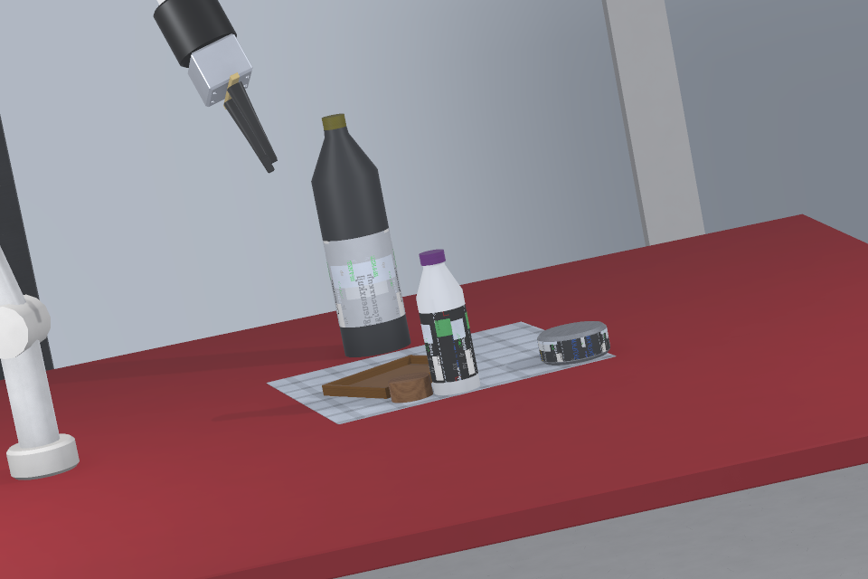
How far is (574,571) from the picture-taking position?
6.078 metres

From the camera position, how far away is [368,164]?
3.895 m

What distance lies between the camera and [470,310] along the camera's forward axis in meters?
4.106

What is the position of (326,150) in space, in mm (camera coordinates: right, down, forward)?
(-138, -179, 3891)

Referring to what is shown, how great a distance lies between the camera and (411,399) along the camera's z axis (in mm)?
3558

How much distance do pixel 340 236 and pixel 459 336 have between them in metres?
0.392

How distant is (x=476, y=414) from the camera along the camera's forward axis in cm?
341.8

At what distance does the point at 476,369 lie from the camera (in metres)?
3.571

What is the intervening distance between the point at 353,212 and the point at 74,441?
53.1 cm

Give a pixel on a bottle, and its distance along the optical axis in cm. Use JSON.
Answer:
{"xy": [446, 327], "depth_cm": 354.1}

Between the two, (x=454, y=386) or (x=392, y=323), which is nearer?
(x=454, y=386)

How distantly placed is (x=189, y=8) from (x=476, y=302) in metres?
0.895

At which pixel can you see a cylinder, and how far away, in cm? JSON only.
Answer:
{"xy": [410, 387], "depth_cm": 355.6}

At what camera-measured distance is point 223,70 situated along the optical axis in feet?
11.127

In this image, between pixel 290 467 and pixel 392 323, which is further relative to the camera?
pixel 392 323

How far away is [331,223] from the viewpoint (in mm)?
3889

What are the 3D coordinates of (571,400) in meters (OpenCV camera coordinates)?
(0.155, 0.125, 3.398)

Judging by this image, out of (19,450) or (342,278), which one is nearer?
(19,450)

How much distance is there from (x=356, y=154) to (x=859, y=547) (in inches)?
89.46
